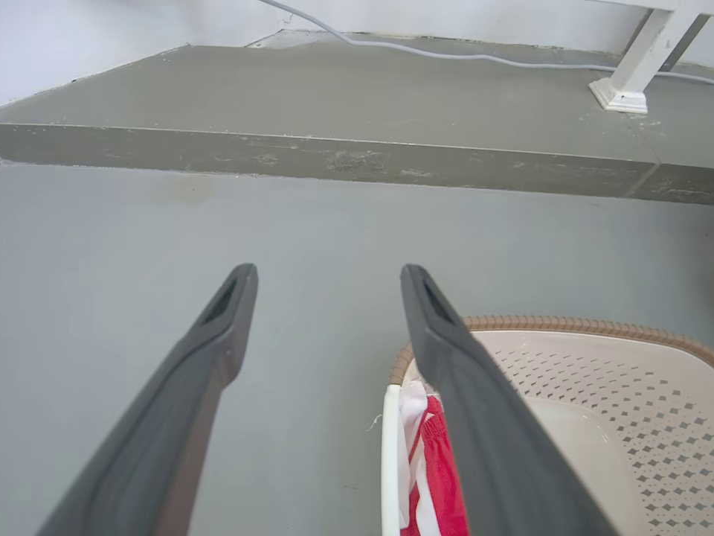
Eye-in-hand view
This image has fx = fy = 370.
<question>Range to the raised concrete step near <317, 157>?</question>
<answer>about 51.9 cm</answer>
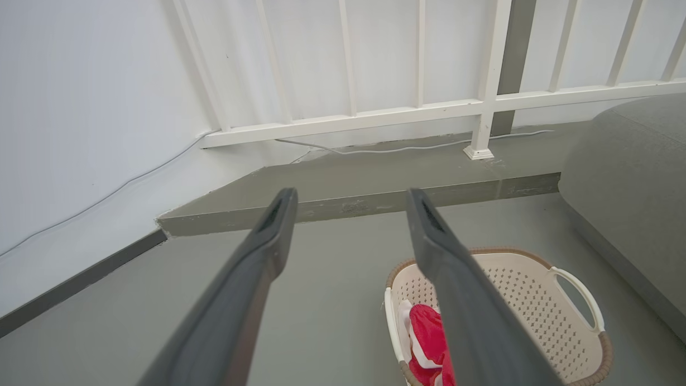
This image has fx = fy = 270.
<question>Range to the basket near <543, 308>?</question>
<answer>about 45.8 cm</answer>
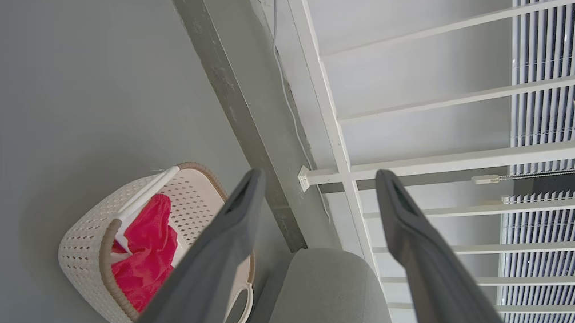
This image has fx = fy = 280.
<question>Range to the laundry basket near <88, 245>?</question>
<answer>about 34.6 cm</answer>
